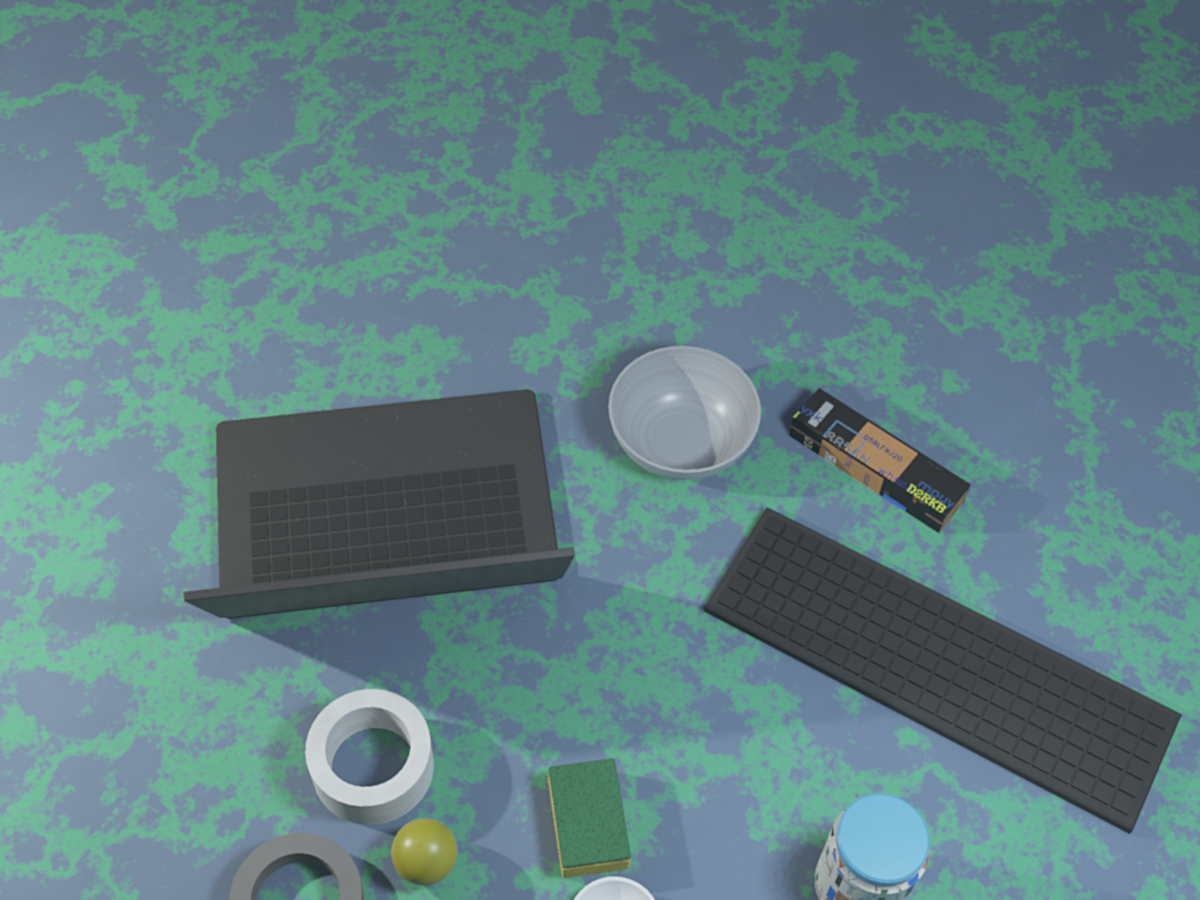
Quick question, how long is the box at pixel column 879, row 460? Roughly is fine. About 19 centimetres.
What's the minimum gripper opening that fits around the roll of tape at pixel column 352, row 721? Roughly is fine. About 11 centimetres.
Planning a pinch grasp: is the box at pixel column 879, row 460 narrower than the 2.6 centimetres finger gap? No.
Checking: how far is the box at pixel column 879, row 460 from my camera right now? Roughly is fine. About 165 centimetres.
